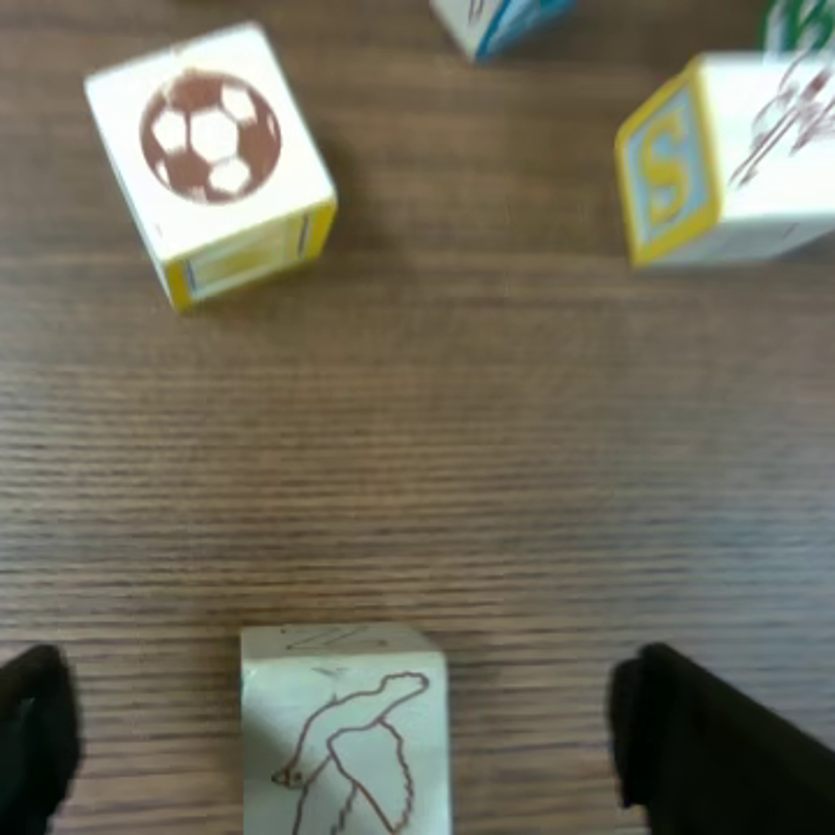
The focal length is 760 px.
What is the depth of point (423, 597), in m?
0.142
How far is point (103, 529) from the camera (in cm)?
13.5
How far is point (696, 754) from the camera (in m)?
0.079
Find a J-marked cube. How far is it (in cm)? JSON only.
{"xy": [219, 165], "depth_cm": 11.4}
